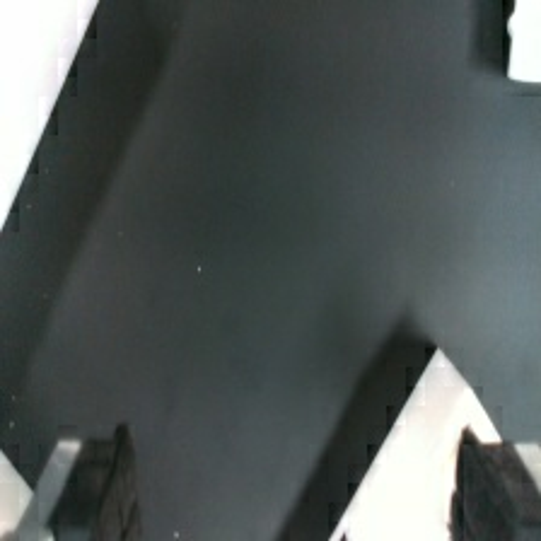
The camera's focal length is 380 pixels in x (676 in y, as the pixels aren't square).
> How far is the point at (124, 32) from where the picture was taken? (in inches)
about 7.0 in
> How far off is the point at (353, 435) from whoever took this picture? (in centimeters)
about 20.0 cm
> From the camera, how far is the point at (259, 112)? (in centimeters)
about 18.2 cm
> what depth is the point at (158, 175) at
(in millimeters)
about 184 mm
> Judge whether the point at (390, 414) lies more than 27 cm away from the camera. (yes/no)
no
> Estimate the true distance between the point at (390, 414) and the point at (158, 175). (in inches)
about 5.3 in
